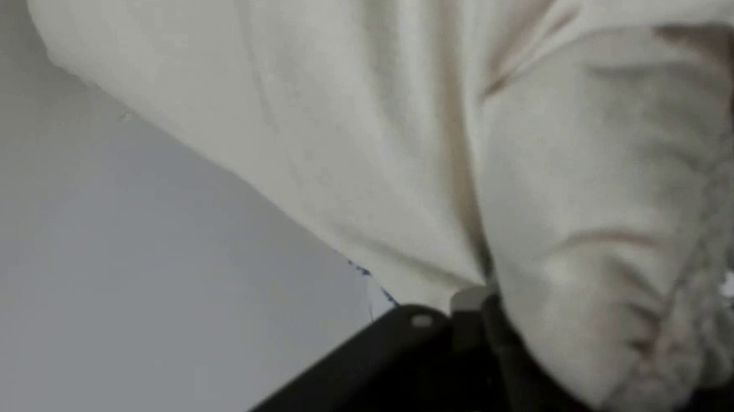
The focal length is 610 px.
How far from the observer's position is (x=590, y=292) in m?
0.09

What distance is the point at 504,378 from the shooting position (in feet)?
0.31

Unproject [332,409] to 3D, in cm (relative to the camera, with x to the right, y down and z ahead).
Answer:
(-0.5, 3.1, 9.4)

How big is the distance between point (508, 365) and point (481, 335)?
0.02 m

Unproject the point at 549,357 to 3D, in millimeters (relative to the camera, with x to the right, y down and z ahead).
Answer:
(29, 24, 95)

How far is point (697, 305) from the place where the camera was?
9.2cm

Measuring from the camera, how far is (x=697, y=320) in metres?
0.09

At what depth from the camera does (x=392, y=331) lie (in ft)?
0.37

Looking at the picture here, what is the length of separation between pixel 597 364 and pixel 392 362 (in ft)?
0.11

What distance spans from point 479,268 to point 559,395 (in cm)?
6.3

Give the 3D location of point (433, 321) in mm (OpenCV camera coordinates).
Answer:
(13, 22, 116)

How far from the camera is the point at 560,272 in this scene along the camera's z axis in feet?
0.33

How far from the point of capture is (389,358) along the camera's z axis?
106 millimetres

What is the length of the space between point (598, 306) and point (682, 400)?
0.059ft

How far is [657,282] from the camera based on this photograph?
0.09 metres

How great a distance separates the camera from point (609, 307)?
0.303 feet
